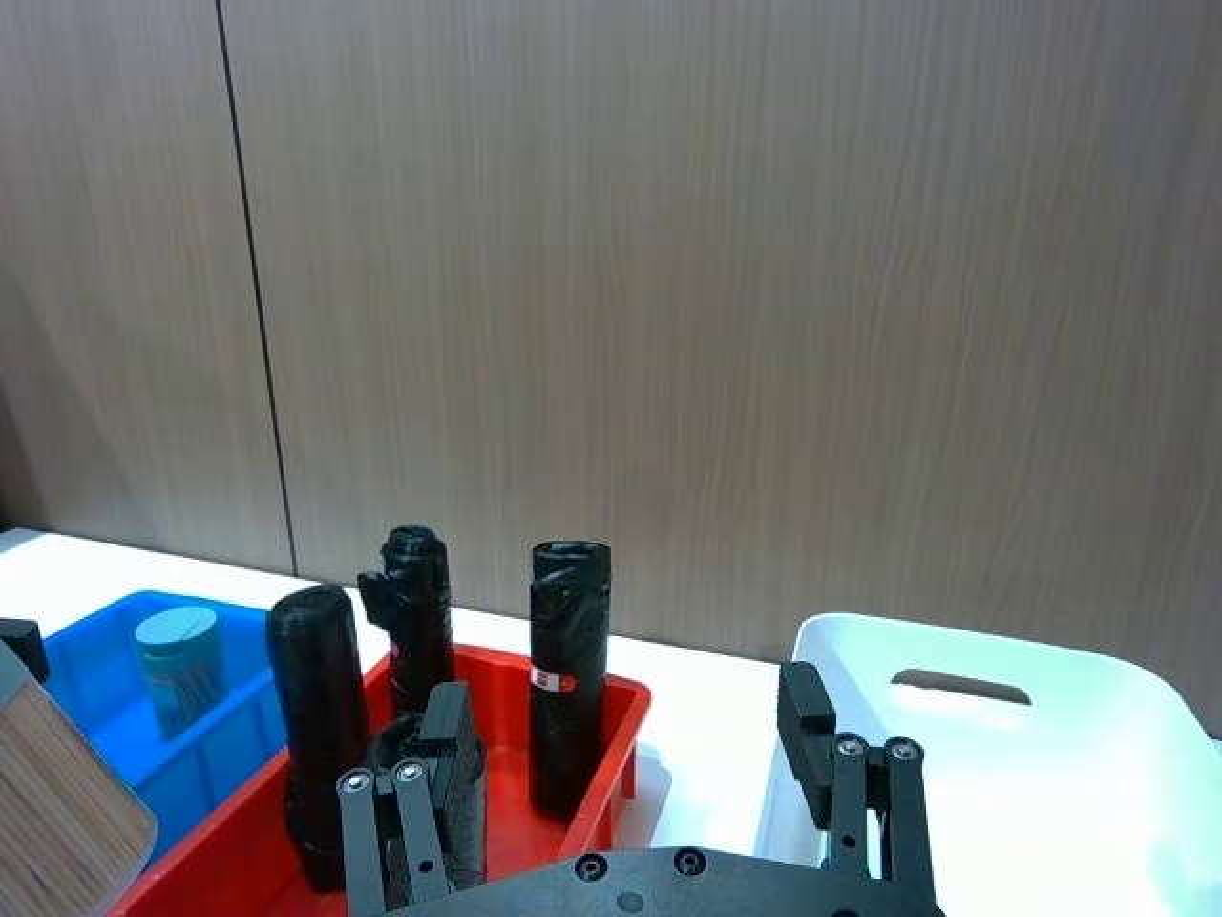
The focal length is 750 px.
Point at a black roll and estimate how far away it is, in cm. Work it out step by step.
Location: (569, 587)
Edges: (531, 679), (604, 679)
Span in the image = 604 - 531 = 73 px
Actual span ≈ 4.2 cm
Distance = focal length × actual span / span in the image = 750 × 4.2 / 73 = 43.2 cm
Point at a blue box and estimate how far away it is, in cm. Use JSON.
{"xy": [184, 774], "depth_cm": 40.7}
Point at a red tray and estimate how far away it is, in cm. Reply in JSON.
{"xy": [231, 868], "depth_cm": 36.1}
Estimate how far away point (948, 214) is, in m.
0.48
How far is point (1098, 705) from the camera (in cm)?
42.1
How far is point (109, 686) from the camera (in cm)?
53.2
